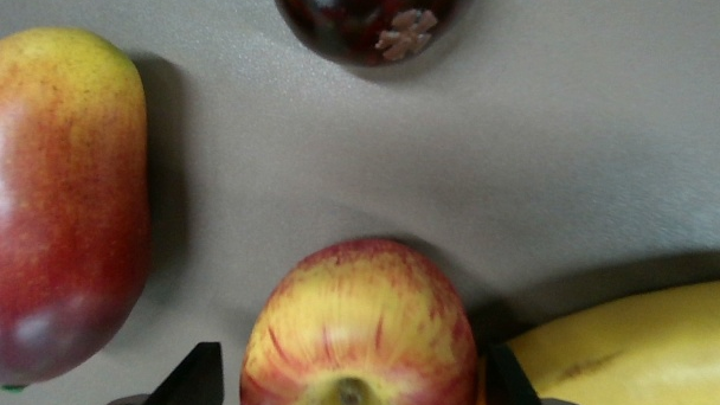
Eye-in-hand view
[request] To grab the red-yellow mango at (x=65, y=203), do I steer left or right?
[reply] Left.
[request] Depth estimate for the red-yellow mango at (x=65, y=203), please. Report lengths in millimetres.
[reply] 134 millimeters.
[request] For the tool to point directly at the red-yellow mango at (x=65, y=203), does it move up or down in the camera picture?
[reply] Up.
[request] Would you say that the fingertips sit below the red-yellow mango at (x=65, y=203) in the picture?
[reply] Yes.
